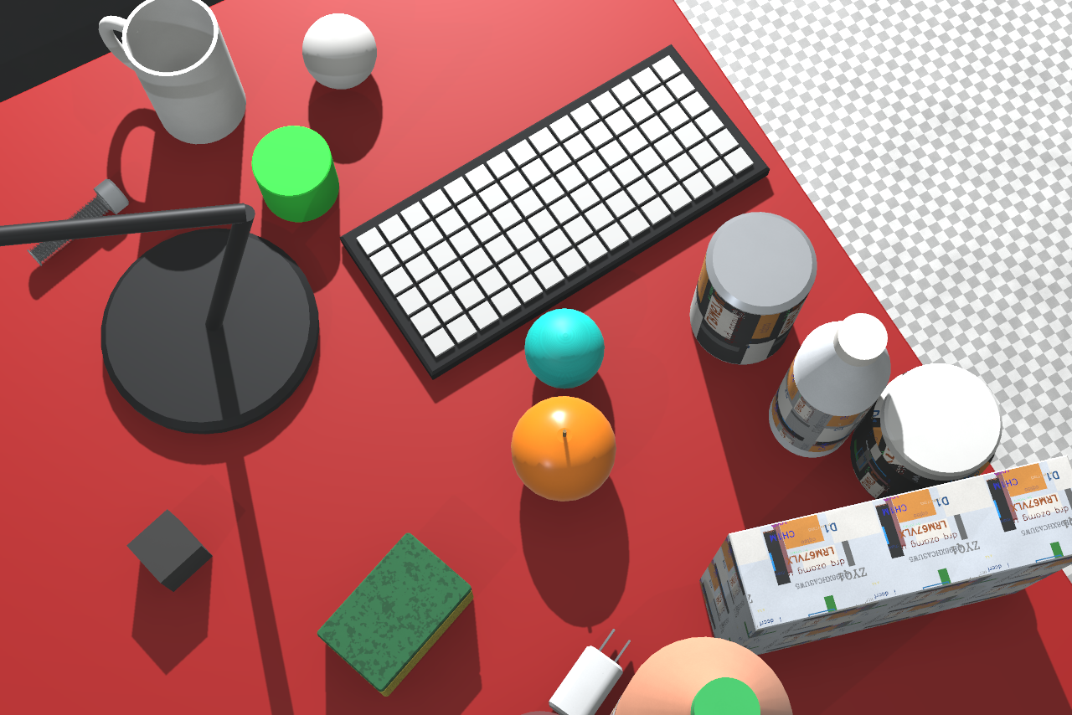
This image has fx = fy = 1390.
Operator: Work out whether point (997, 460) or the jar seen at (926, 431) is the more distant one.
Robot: Point (997, 460)
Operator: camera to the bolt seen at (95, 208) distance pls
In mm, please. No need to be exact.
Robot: Approximately 1035 mm
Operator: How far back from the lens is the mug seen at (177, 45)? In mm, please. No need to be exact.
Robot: Approximately 1055 mm
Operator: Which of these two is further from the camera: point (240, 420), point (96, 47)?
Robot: Point (96, 47)
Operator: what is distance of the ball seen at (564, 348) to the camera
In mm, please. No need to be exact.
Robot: Approximately 959 mm
